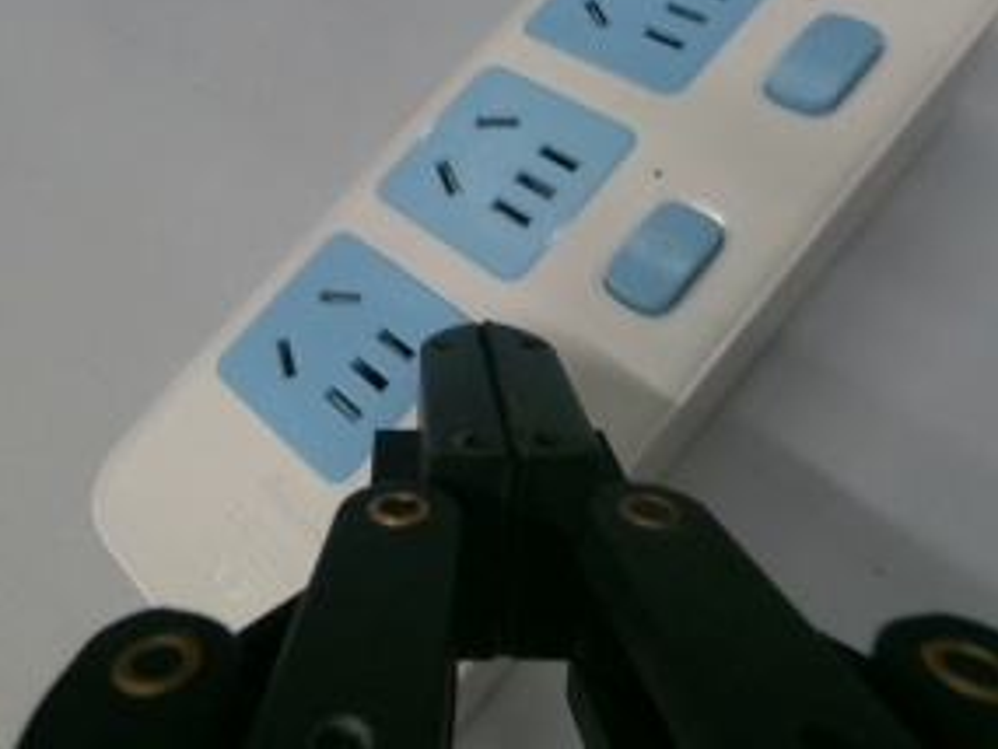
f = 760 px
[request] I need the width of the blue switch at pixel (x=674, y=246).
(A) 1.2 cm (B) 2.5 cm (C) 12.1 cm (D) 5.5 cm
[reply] A
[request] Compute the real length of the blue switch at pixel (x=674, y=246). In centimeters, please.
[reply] 1.8 cm
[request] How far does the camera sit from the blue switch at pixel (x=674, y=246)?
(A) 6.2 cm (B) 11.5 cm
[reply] B
